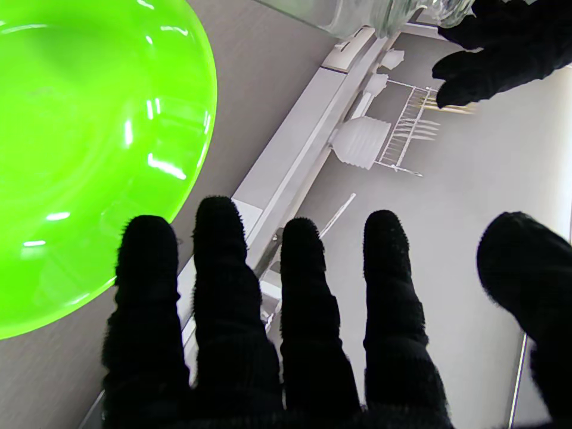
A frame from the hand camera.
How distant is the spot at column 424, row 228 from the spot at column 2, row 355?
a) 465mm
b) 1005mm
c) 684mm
a)
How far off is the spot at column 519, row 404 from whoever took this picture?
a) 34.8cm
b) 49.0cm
a)
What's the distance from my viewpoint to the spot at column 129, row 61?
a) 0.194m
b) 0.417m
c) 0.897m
a)
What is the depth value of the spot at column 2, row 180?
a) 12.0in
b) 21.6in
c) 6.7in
c)
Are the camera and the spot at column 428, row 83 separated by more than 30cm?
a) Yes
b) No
a)
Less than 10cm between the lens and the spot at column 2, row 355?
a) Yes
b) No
b)
